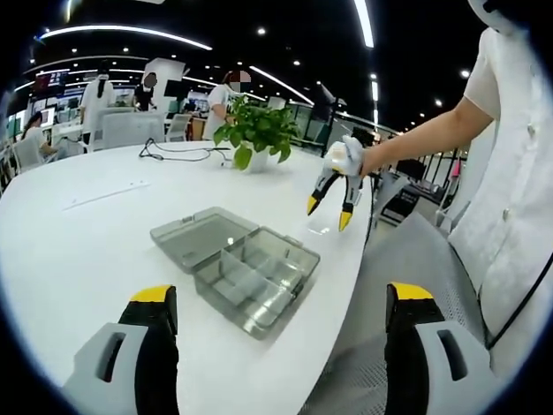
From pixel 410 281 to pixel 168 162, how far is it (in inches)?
32.85

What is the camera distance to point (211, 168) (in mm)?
707

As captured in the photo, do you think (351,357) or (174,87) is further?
(174,87)

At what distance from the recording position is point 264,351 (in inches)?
6.56

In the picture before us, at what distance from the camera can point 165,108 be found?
3.654 m

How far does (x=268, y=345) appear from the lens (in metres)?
0.175

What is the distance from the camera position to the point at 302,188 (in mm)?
739

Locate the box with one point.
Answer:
[250,274]

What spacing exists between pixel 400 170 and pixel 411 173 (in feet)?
0.695

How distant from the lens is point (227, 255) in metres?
0.238

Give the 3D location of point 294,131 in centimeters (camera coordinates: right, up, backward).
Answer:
(7.4, 31.4, -71.9)

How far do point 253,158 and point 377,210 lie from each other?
3.359 ft

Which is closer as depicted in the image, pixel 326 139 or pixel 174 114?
pixel 326 139

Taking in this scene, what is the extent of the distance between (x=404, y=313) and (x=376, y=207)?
4.655ft

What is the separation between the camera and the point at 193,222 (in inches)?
12.59

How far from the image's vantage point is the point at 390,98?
3.622 metres

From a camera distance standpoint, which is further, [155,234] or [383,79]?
[383,79]

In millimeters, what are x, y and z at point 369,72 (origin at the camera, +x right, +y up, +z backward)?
(2083, 3029, -2979)
